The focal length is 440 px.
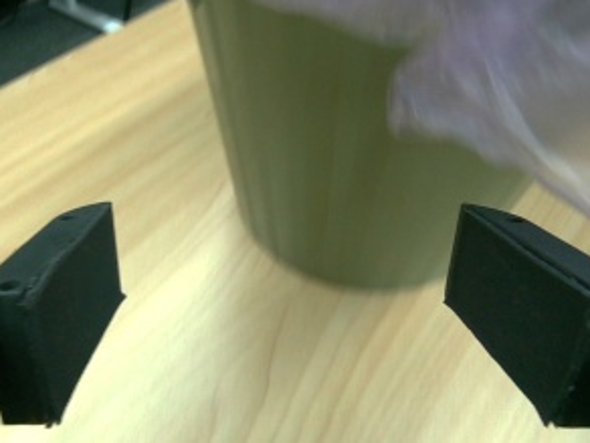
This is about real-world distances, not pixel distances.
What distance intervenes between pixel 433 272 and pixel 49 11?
2.161 m

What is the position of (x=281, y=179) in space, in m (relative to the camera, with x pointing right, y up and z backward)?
(-0.006, 0.019, -0.195)

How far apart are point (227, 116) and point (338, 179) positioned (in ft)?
0.188

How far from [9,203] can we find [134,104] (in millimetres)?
129

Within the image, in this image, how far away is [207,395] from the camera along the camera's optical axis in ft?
0.684

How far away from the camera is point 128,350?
22.1 cm

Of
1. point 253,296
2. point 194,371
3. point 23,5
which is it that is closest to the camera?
point 194,371

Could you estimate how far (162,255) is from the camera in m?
0.259

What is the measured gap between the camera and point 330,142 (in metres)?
0.166

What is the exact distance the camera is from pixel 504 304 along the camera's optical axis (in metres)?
0.085

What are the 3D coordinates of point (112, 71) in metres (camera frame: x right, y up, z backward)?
(-0.168, 0.138, -0.387)

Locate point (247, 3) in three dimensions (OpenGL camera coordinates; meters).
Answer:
(-0.015, 0.069, -0.137)

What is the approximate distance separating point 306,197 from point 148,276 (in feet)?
0.374

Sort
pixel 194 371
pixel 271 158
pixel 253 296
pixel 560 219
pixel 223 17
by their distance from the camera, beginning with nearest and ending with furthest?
pixel 223 17, pixel 271 158, pixel 194 371, pixel 253 296, pixel 560 219

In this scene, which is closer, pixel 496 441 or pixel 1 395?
pixel 1 395

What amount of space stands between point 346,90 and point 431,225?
0.080 metres

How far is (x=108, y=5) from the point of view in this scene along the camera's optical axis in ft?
5.951

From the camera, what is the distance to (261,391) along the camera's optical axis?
211 mm

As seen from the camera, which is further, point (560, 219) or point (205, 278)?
point (560, 219)

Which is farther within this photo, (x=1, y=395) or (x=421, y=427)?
(x=421, y=427)

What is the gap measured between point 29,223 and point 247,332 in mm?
166

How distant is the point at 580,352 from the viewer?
68 mm

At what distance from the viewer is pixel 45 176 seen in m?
0.299
